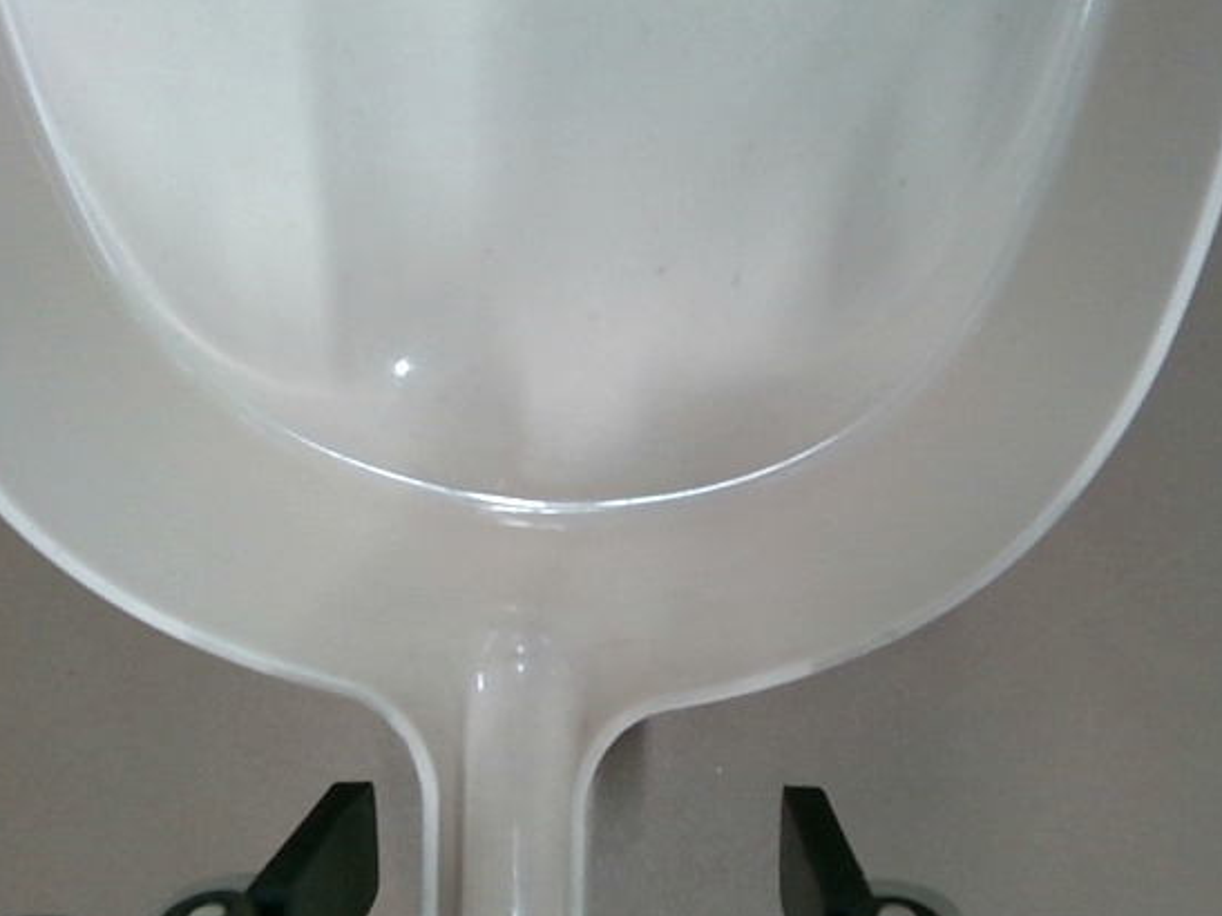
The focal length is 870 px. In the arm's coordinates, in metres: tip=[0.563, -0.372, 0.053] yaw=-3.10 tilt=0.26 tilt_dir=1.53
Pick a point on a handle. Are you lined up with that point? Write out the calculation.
Handle: pixel (517, 827)
Going straight down, the gripper lands at: (576, 847)
Gap right in the image ≈ -0.011 m
Gap up in the image ≈ 0.005 m
Image right, in the arm's axes = (cos(yaw), sin(yaw)) = (cos(-3.10), sin(-3.10)) = (-0.999, -0.042)
Image up, in the arm's axes = (-sin(yaw), cos(yaw)) = (0.042, -0.999)
Move = gap right × image right + gap up × image up = -0.011 × (-0.999, -0.042) + 0.005 × (0.042, -0.999) = (0.011, -0.005) m
Target = tip + move = (0.563, -0.372) + (0.011, -0.005) = (0.574, -0.377) m
Distance to move = √(0.011² + (-0.005)²) = 0.012 m
Lined up (within 0.02 m)? 0.012 < 0.02, so yes
